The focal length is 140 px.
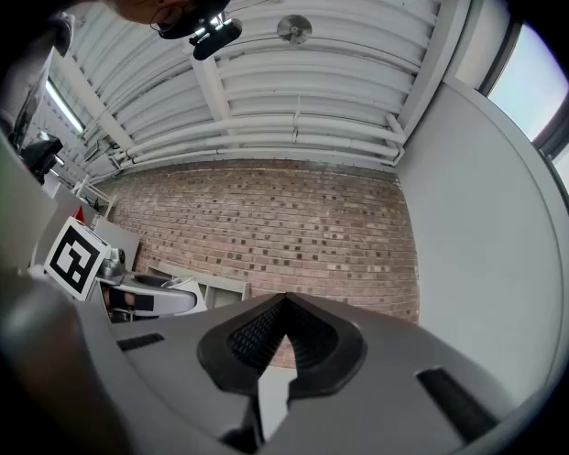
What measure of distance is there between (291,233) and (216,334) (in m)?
1.015

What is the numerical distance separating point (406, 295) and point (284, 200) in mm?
1277

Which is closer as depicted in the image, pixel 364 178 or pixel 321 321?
pixel 321 321

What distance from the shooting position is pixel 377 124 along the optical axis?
109.0cm

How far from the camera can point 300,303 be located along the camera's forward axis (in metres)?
0.089

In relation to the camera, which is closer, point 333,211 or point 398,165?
point 333,211

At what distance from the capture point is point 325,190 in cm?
119.0

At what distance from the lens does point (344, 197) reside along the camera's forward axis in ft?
3.801

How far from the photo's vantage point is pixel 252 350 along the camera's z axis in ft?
0.215

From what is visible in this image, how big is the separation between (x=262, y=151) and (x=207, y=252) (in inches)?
41.31

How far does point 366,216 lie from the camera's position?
1082mm

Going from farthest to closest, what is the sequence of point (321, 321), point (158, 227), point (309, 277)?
point (158, 227) → point (309, 277) → point (321, 321)

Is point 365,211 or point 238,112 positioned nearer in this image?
point 365,211

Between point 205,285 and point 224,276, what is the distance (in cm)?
16.6

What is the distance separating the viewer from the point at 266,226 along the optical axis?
1092mm

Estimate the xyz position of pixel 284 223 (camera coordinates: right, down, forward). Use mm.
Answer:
(0, -29, 1094)

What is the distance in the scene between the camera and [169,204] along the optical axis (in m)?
1.247

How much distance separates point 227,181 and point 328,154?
39.76 inches

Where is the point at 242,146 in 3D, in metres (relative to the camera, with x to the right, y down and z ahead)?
(-0.429, -0.821, 1.268)

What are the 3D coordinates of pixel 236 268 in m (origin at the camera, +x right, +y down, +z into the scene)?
(-0.354, 0.307, 0.983)

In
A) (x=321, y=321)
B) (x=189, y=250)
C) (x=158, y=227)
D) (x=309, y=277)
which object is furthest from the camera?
(x=158, y=227)

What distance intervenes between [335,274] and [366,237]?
0.389m

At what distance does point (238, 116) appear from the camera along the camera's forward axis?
1249 millimetres
